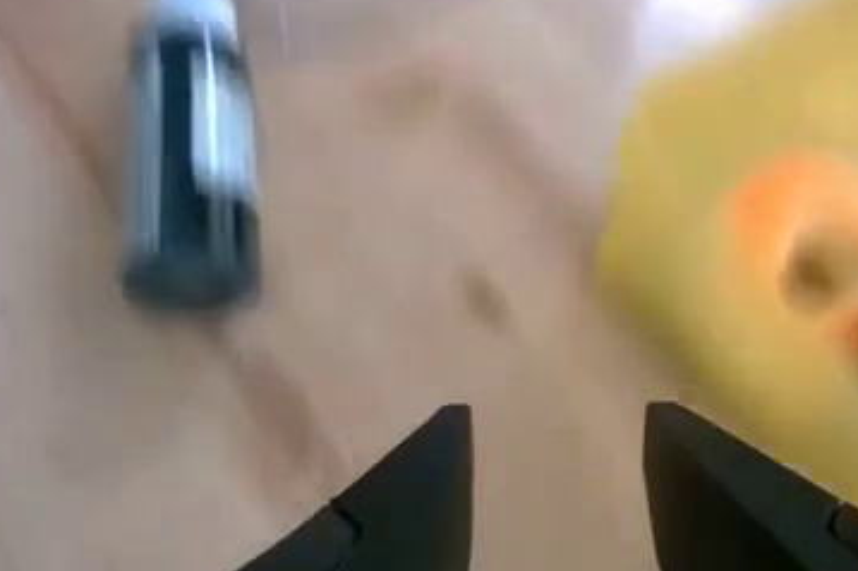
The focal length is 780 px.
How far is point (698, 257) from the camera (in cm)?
22.1
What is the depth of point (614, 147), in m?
0.268
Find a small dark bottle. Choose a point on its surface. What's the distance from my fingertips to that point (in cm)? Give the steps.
Where the fingertips would meet: at (579, 447), depth ≈ 10.9 cm
Small dark bottle: at (195, 219), depth ≈ 19.4 cm
Forward = object depth − fingertip depth = 19.4 − 10.9 = 8.5 cm
Right of the fingertips ≈ -8.7 cm
Down from the fingertips ≈ -4.2 cm
Total distance = √(forward² + right² + down²) = √(8.5² + (-8.7)² + (-4.2)²) = 12.9 cm
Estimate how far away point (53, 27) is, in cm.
24.6
